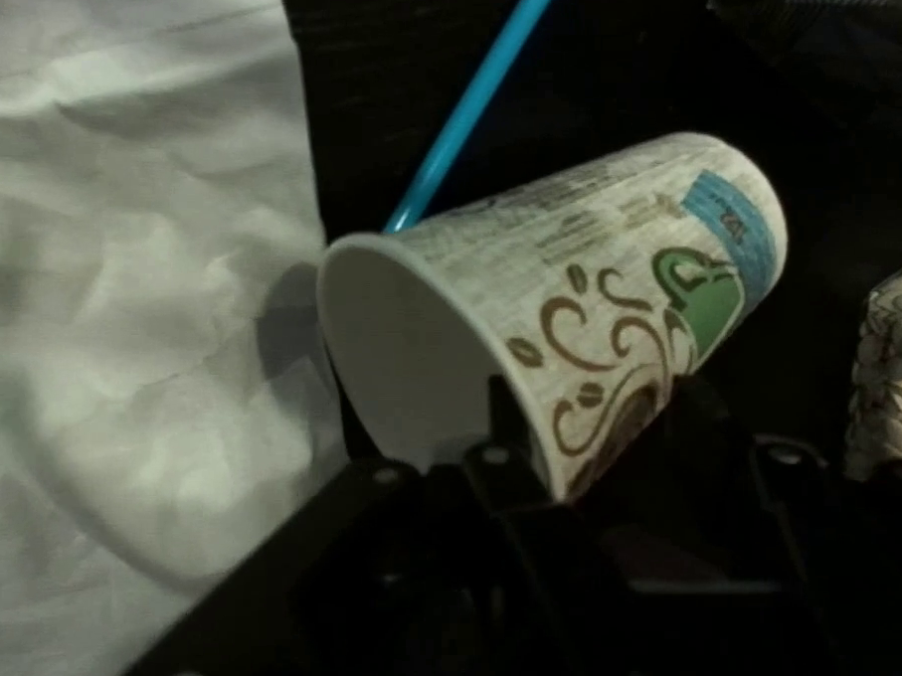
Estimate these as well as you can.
Q: The paper cup at 574,286 — how long is it?
(A) 18.4 cm (B) 8.7 cm (C) 12.7 cm (D) 6.0 cm
A: (C) 12.7 cm
Q: Could you figure out which of the paper cup at 574,286 and the blue straw at 429,177 is farther away?
(A) the paper cup (B) the blue straw
A: (B) the blue straw
Q: For the paper cup at 574,286, is its width over 4 cm?
(A) No (B) Yes
A: (B) Yes
